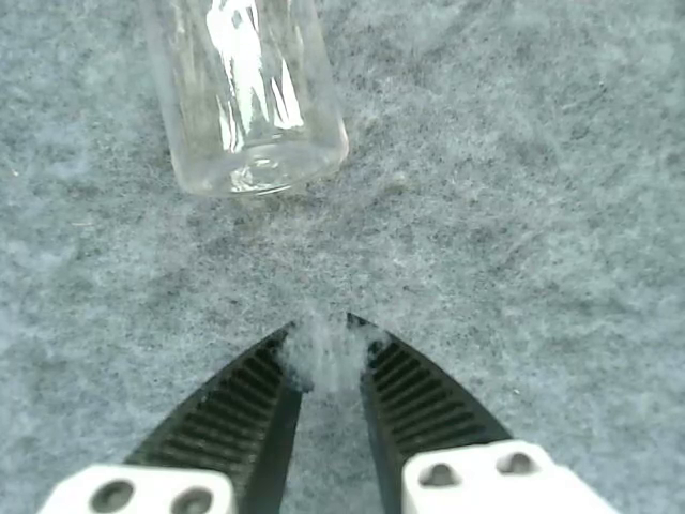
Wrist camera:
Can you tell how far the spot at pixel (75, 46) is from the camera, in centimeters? 14.4 cm
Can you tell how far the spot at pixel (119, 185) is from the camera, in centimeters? 14.0 cm
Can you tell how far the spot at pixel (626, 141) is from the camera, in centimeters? 13.3 cm
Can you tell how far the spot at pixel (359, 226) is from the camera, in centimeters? 13.5 cm
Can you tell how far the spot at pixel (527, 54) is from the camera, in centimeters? 13.6 cm
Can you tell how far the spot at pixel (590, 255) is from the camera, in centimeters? 13.1 cm
